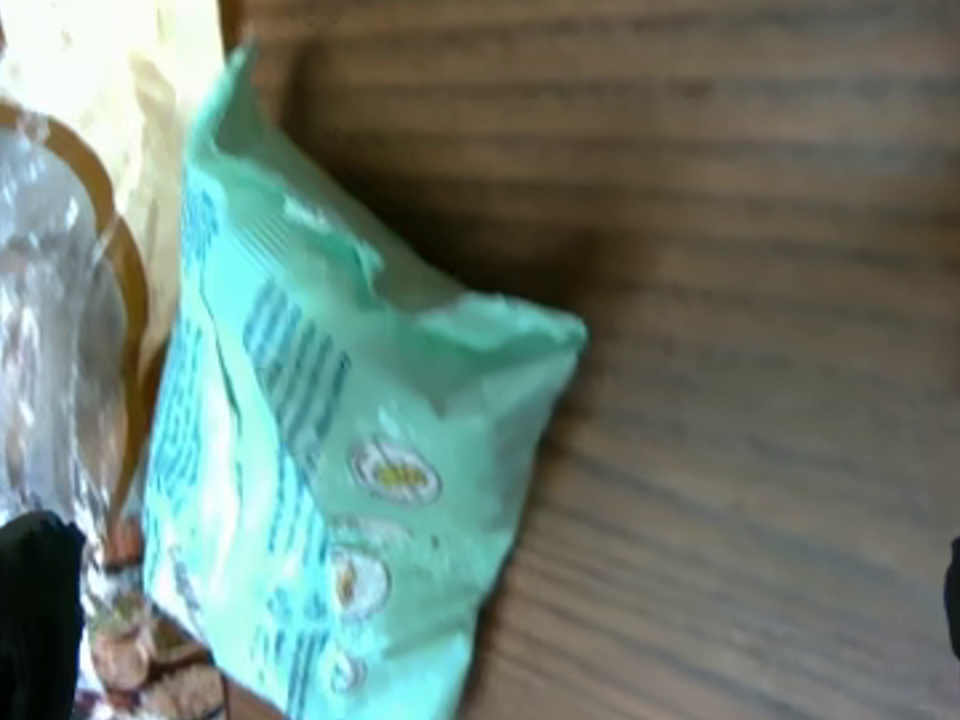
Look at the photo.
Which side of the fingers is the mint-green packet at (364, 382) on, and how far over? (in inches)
0.8 inches left
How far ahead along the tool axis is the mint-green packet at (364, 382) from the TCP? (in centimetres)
Roughly 1.8 centimetres
